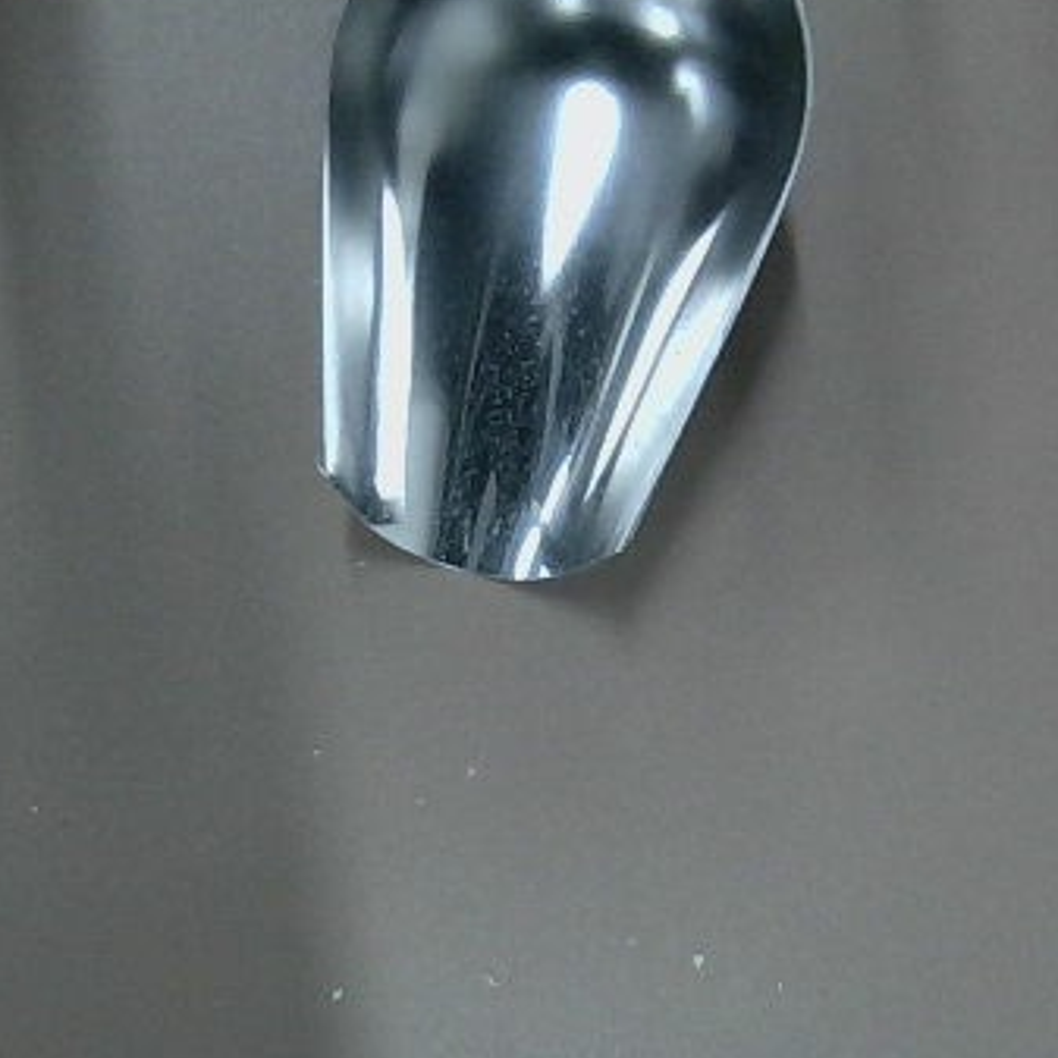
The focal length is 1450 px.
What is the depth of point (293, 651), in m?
0.336
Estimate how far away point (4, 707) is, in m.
0.337
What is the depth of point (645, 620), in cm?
33.5
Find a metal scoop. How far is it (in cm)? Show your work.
Location: (560, 127)
Edge pixels: (324, 262), (754, 268)
Apparent span = sqrt((754 - 324)^2 + (268 - 262)^2) = 430 px
Actual span ≈ 9.6 cm
Distance from the camera = focal length * actual span / apparent span = 1450 * 9.6 / 430 = 32.4 cm
